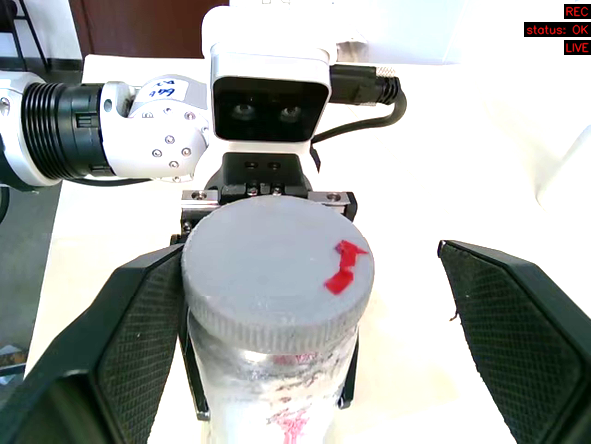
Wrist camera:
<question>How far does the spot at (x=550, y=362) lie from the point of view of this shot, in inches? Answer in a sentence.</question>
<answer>I'd say 2.4 in.</answer>
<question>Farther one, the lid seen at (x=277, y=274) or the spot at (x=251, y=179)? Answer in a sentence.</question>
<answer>The spot at (x=251, y=179) sits farther back.</answer>
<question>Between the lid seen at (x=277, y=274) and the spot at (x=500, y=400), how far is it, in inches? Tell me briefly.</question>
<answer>Best guess: 2.1 in.</answer>
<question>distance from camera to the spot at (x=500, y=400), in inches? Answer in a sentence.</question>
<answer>That's 3.0 in.</answer>
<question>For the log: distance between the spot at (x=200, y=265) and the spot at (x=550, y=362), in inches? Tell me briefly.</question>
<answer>Just about 2.7 in.</answer>
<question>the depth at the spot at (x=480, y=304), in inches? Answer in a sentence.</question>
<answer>I'd estimate 3.3 in.</answer>
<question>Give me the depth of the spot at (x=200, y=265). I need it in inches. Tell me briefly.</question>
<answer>Roughly 3.1 in from the viewpoint.</answer>
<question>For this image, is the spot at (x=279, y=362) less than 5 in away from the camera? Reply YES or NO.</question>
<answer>YES</answer>
